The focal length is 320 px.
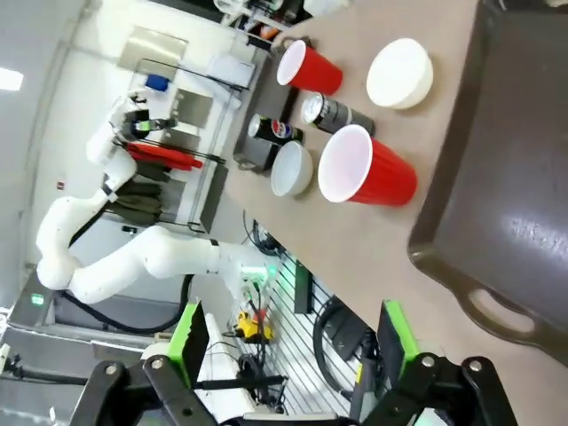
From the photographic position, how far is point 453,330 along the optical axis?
0.32 m

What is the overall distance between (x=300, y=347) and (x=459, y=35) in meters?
0.76

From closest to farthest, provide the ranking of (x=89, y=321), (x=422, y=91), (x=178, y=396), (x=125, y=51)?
1. (x=178, y=396)
2. (x=422, y=91)
3. (x=125, y=51)
4. (x=89, y=321)

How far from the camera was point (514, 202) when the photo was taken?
0.28m

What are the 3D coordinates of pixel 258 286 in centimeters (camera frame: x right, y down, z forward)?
(-9.1, 20.1, 96.5)

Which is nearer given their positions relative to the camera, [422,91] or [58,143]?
[422,91]

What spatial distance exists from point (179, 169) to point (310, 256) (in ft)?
9.91

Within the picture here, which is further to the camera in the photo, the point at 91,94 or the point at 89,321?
the point at 89,321

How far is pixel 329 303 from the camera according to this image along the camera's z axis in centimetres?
71.1

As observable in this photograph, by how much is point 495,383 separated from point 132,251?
0.92m

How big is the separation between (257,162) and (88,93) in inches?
120.77

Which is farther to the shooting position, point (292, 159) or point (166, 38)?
point (166, 38)

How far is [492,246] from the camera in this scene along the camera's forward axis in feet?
0.97

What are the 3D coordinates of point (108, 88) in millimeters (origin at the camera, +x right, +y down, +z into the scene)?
(-1904, -1399, 2845)

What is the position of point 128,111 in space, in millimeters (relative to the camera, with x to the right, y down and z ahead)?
(-445, -303, 784)

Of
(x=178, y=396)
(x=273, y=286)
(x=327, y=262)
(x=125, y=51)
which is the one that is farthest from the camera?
(x=125, y=51)

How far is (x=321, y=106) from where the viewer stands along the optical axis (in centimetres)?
43.8

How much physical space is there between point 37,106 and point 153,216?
1.88 m

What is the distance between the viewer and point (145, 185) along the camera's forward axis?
3384mm

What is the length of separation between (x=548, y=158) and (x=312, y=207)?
1.400 feet

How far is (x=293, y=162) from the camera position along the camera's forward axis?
640 mm

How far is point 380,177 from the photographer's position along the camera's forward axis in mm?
360

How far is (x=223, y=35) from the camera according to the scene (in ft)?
9.84
